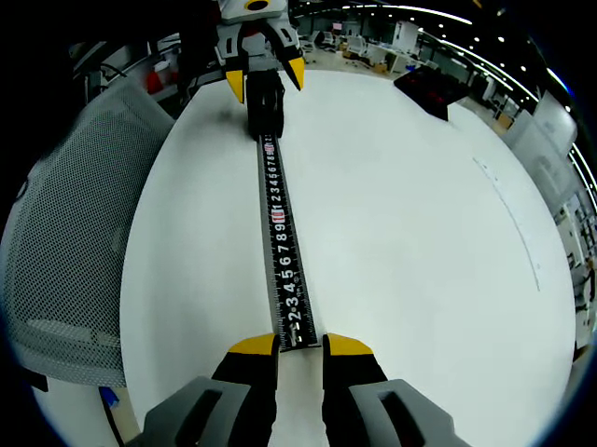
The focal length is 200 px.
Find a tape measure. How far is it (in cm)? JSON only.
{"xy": [286, 286], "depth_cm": 13.5}
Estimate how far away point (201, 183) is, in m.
0.19
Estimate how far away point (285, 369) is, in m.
0.12
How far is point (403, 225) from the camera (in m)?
0.17
